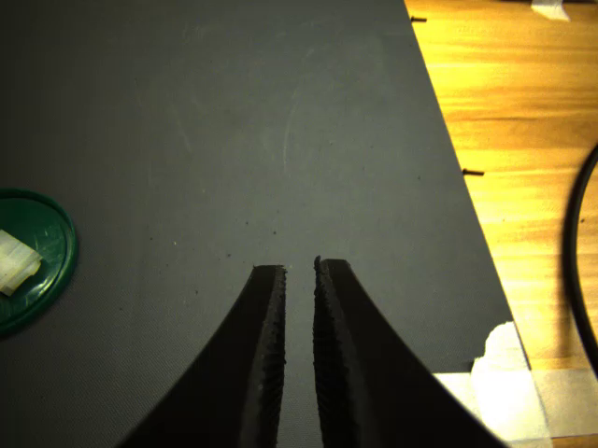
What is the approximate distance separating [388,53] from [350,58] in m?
0.027

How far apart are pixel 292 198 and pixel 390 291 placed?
75 mm

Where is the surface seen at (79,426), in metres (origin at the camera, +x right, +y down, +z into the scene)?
(-0.093, 0.086, 0.243)

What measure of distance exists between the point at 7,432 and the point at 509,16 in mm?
431

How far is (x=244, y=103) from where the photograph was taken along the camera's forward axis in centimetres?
35.8

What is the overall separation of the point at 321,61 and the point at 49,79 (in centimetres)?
17.4

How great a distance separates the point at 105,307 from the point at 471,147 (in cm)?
24.0

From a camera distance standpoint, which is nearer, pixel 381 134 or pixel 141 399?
pixel 141 399

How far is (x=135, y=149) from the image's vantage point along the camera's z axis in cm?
32.9

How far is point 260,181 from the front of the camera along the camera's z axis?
1.063 ft

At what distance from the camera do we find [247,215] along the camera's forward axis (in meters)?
0.311

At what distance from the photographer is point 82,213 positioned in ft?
0.993

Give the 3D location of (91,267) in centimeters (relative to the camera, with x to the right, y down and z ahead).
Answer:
(-10.4, 2.2, 28.5)

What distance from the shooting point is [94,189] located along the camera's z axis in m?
0.311

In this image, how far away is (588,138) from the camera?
377 mm

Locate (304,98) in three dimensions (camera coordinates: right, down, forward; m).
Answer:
(0.004, -0.081, 0.365)

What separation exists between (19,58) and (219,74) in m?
0.127

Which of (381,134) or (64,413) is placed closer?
(64,413)

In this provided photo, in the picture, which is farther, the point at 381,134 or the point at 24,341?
the point at 381,134

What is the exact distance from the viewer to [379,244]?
308 mm

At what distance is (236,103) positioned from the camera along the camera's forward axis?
35.7cm
